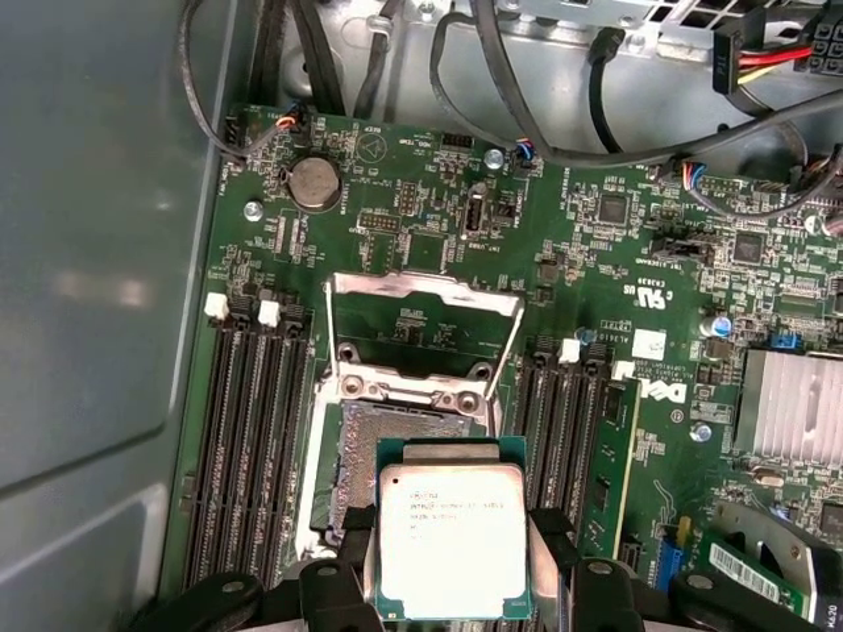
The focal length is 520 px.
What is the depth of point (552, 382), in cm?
20.8
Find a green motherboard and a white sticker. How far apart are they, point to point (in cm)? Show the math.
Green motherboard: at (622, 273), depth ≈ 21.4 cm
White sticker: at (648, 342), depth ≈ 21.3 cm
Offset across the image ≈ 3.1 cm
Depth offset = 21.4 - 21.3 = 0.1 cm
Distance = √(offset across the image² + depth offset²) = √(3.1² + 0.1²) = 3.1 cm
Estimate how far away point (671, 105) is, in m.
0.228
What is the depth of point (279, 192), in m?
0.213
